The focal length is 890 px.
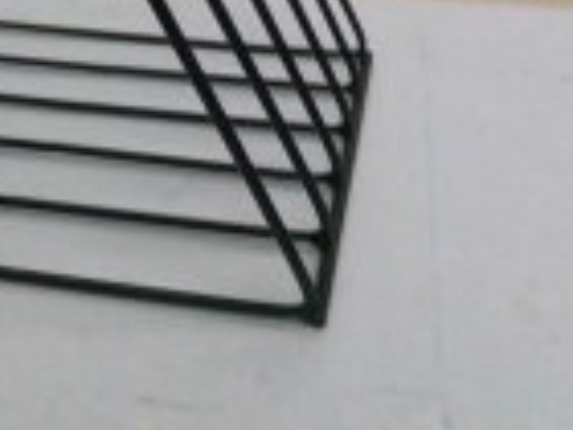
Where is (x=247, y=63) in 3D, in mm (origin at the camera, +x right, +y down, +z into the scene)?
(-10, -38, 221)

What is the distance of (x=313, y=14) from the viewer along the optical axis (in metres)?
0.403

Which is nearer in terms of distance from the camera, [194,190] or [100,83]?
[194,190]

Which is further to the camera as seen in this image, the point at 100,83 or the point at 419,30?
the point at 419,30

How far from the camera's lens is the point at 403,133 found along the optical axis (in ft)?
1.012

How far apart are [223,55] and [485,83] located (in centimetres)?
10.3

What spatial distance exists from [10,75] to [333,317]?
0.586 ft

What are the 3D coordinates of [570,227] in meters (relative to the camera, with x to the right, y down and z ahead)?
(0.081, 0.003, 0.263)

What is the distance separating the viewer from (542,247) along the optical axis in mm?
255

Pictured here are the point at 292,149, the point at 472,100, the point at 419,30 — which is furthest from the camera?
the point at 419,30

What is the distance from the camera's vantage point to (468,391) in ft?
0.682

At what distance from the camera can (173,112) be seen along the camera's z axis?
309 mm

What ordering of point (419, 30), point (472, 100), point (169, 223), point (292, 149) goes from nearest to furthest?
point (292, 149) → point (169, 223) → point (472, 100) → point (419, 30)

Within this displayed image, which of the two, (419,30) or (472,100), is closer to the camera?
(472,100)

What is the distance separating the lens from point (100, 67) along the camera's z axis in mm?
340

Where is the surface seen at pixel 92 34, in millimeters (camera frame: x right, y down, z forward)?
(-83, -77, 369)

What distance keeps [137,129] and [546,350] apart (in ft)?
0.503

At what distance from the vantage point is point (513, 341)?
22.1cm

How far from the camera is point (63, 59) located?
0.347 meters

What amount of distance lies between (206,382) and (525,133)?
16.0cm

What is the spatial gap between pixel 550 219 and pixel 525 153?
38mm

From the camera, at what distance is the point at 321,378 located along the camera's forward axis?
20.9 cm

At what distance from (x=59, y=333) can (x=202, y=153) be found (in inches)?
3.69
